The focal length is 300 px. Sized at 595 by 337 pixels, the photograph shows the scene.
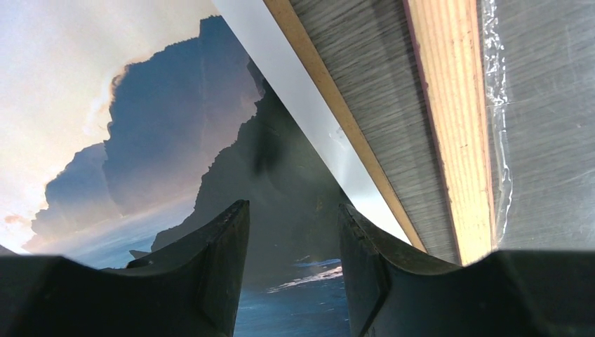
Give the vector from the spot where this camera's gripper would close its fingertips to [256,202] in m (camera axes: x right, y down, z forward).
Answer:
(-0.020, 0.000, 0.021)

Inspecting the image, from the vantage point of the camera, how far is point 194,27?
11.2cm

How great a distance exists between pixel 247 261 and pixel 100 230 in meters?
0.106

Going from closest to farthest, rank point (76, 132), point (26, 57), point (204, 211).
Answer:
point (26, 57)
point (76, 132)
point (204, 211)

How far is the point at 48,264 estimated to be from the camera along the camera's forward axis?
34 mm

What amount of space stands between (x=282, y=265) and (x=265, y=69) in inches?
5.40

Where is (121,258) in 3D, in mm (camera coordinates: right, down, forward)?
(-136, 68, 233)

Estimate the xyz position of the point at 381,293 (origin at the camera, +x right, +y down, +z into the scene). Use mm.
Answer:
(20, 29, 72)

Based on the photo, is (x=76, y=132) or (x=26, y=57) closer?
(x=26, y=57)

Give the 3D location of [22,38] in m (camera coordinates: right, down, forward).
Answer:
(-0.114, -0.055, 0.124)

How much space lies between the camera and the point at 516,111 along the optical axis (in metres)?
0.118

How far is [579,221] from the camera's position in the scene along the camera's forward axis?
0.489 ft

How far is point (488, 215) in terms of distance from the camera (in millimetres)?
148

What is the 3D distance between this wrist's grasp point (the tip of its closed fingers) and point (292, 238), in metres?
0.045

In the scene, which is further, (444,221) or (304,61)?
(444,221)

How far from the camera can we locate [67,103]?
5.63 inches

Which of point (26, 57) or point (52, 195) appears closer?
point (26, 57)

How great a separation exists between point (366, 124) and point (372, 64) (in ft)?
0.086

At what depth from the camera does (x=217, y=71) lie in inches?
4.82

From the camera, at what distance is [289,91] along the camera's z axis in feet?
0.406

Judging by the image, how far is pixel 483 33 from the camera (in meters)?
0.101

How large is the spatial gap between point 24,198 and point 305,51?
21.3 centimetres

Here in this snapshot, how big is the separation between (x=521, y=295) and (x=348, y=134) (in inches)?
4.17

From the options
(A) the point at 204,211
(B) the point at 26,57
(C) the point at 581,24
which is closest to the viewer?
(C) the point at 581,24

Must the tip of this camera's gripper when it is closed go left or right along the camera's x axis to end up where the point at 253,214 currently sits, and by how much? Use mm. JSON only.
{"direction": "left", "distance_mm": 23}

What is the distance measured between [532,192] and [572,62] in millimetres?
62

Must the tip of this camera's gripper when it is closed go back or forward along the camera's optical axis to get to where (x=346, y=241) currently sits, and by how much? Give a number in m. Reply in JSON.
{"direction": "back", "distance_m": 0.028}
